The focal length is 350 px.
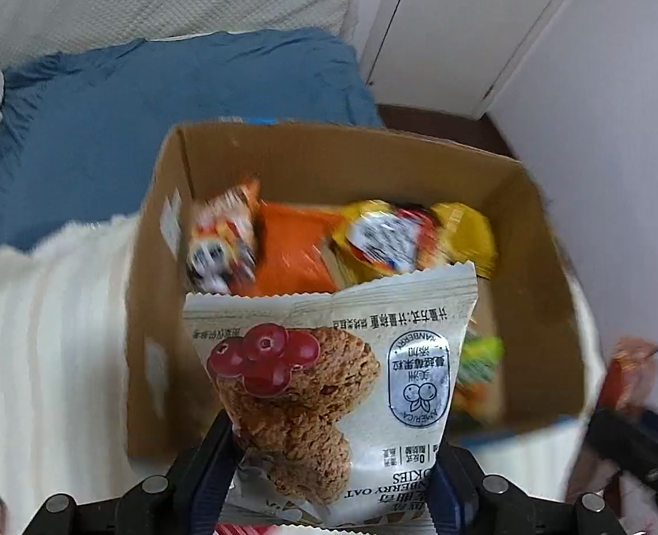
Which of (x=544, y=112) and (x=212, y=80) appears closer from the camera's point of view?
(x=212, y=80)

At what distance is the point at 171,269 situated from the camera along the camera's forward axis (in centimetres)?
27.4

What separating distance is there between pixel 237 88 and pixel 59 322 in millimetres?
912

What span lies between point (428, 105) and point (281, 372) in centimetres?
226.3

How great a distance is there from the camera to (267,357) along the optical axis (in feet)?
0.290

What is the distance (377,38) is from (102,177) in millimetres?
1435

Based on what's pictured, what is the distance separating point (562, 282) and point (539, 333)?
0.185ft

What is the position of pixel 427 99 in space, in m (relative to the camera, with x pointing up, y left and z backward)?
(1.054, -0.593, -1.931)

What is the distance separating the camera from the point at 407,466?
83 mm

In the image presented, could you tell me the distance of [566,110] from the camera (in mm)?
1472

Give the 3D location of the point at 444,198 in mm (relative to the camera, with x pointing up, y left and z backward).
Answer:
(77, -124, -364)

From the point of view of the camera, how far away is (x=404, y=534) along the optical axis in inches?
3.46

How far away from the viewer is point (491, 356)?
29.9 centimetres

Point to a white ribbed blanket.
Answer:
(22,347)

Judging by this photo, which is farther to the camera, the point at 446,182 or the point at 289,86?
the point at 289,86

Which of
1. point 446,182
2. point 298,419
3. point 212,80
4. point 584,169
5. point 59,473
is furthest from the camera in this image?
point 584,169

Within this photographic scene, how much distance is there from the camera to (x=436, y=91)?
6.170 ft

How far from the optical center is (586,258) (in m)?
1.503

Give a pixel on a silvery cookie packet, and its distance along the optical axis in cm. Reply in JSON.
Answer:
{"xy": [329, 387], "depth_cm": 8.6}

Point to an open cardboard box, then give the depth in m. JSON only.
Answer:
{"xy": [320, 163], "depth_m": 0.313}
